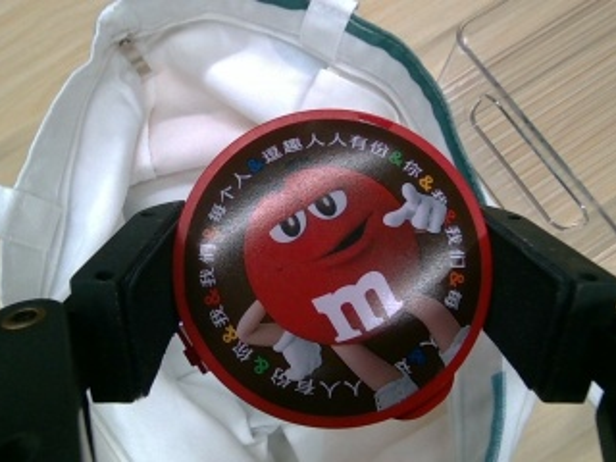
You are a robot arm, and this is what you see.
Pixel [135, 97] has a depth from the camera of 25.6 cm.
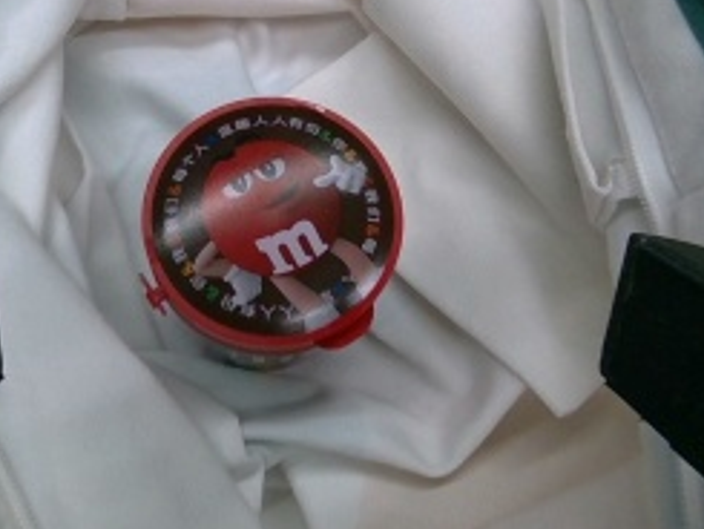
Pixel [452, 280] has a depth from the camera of 22.1 cm.
